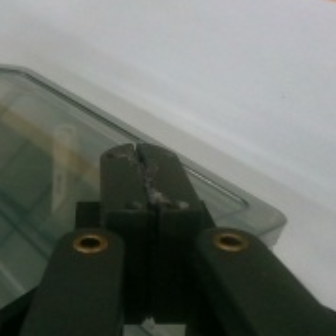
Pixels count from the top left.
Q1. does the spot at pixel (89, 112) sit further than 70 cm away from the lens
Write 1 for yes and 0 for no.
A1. 0

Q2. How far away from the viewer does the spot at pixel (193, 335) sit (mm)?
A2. 80 mm

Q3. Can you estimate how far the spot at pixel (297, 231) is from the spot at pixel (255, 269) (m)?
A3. 0.17 m

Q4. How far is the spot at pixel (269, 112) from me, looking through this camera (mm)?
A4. 266 mm

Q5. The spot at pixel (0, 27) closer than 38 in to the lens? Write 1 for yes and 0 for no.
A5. 1

